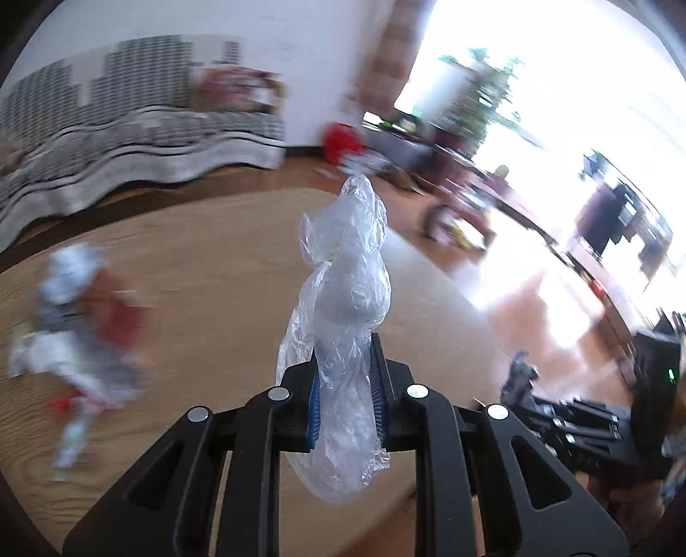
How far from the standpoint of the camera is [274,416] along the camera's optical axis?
68mm

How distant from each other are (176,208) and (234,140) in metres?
0.594

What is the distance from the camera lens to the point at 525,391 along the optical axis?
0.549ft

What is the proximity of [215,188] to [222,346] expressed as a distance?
2.951 ft

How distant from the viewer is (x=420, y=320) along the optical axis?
355 mm

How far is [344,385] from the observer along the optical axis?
0.351 ft

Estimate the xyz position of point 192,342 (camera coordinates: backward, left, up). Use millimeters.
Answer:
(-236, 159, -67)

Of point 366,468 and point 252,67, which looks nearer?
point 366,468

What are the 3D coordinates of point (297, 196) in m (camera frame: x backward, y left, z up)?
(-0.528, 0.097, 0.173)

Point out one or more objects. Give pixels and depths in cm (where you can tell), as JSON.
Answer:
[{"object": "red bag", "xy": [340, 137], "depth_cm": 196.8}, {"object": "striped sofa", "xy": [120, 142]}, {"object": "round wooden table", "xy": [206, 266], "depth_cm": 32.0}, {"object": "crumpled clear plastic bag", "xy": [343, 300]}]

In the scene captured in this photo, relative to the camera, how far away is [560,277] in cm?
186.1

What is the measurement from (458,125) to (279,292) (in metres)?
2.299

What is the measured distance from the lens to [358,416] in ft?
0.337

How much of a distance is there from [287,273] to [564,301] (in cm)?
218.3

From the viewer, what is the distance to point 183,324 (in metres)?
0.247

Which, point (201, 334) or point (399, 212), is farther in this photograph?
point (399, 212)

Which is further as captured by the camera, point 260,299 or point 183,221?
point 183,221

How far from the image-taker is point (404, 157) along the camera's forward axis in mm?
2239
